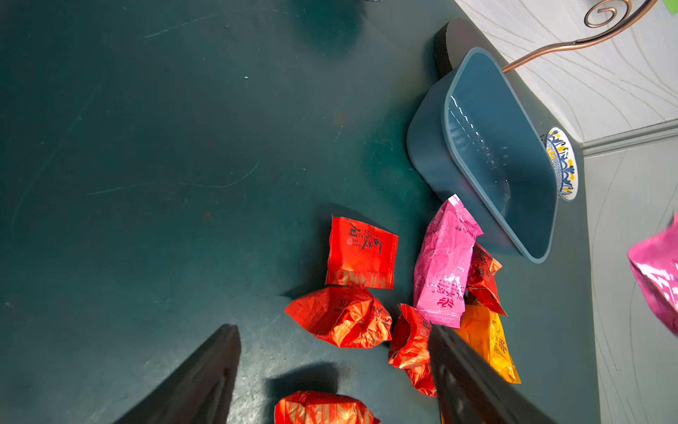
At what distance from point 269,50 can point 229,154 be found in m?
0.101

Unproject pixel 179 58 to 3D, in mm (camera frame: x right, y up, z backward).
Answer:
(-119, 105, -178)

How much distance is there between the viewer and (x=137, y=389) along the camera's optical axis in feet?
0.481

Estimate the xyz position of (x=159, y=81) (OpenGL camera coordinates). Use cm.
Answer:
(-12.8, 8.5, -17.0)

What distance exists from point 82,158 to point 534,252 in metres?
0.449

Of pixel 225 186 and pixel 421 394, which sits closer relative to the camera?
pixel 225 186

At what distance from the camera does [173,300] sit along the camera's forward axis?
0.160 m

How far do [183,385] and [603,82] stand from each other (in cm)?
80.0

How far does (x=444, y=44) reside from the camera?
1.077ft

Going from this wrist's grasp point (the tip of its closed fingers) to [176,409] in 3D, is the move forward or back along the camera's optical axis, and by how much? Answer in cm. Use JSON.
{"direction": "back", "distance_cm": 3.5}

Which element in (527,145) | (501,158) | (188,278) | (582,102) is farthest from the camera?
(582,102)

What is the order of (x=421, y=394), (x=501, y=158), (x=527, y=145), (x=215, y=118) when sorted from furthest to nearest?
(x=501, y=158) → (x=527, y=145) → (x=421, y=394) → (x=215, y=118)

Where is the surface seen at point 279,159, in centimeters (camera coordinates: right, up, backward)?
(-5.0, 3.9, -20.8)

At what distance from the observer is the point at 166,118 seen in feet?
0.557

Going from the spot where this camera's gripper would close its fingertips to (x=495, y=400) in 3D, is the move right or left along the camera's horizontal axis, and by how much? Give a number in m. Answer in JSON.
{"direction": "right", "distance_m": 0.040}

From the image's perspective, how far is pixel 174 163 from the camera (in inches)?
6.66

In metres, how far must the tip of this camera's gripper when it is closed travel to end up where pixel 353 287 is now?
0.097

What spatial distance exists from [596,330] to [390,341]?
0.629m

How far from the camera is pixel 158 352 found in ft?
0.503

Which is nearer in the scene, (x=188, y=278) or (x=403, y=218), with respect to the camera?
(x=188, y=278)

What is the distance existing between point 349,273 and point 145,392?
5.98 inches

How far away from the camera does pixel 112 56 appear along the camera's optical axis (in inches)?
6.24

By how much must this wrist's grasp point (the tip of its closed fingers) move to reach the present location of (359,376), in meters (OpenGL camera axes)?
(0.021, -0.098, -0.128)

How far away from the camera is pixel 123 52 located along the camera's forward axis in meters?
0.162

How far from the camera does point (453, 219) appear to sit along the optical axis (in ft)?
0.822

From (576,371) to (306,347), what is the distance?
58.0 cm

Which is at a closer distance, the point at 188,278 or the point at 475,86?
the point at 188,278
